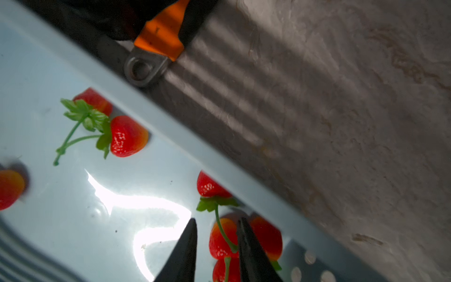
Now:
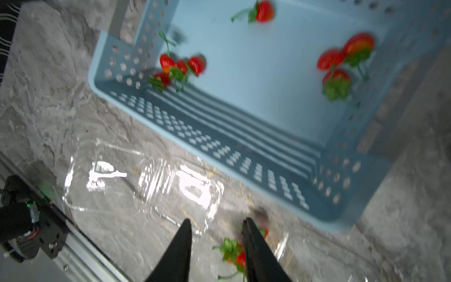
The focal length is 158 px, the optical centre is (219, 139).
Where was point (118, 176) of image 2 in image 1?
out of view
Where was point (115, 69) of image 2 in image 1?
out of view
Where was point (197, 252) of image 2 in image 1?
out of view
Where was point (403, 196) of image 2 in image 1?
out of view
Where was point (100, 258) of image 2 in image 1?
out of view
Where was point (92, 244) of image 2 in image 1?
out of view
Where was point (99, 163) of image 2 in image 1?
out of view
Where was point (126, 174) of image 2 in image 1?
out of view
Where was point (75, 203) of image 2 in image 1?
out of view
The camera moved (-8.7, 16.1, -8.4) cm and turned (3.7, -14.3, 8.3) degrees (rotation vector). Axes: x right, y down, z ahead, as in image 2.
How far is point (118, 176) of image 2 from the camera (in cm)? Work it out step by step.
Match in image 1: out of view, so can't triangulate
Depth by eye ~ 27.8 cm
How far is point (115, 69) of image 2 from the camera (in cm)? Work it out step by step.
Match in image 1: out of view, so can't triangulate
Depth by eye ~ 20.3 cm
